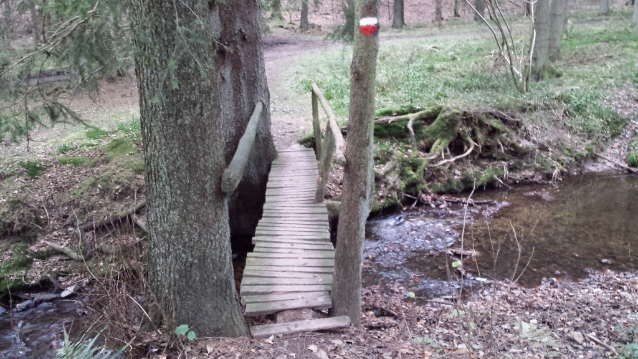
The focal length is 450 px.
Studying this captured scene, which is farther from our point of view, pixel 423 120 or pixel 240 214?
pixel 423 120

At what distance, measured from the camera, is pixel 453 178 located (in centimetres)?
1086

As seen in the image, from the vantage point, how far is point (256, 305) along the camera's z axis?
4930 millimetres

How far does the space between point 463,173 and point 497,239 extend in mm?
3181

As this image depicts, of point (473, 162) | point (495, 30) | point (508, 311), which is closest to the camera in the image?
point (508, 311)

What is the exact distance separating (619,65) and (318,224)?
14399 mm

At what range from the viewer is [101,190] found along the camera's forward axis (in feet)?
27.3

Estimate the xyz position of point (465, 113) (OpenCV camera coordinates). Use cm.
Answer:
(376, -169, 1157)

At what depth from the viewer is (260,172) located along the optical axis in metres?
8.34

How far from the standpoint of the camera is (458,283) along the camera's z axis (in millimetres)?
6789

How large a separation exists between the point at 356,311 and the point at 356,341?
47 cm

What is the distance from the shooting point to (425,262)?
7.48 metres

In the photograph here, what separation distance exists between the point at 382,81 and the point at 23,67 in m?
11.4

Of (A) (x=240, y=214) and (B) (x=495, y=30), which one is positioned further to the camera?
(B) (x=495, y=30)

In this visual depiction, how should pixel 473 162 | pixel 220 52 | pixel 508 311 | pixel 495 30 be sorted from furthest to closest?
pixel 495 30
pixel 473 162
pixel 220 52
pixel 508 311

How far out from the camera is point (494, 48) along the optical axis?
59.3ft

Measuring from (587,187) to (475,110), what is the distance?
3189mm

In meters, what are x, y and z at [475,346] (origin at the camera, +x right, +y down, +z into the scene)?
(1.42, 1.52, 4.08)

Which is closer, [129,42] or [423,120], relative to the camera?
[129,42]

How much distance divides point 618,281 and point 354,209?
454 cm

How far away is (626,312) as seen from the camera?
515cm

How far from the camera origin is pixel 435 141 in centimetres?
1142

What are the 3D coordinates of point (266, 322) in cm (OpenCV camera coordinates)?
(-63, 172, 539)
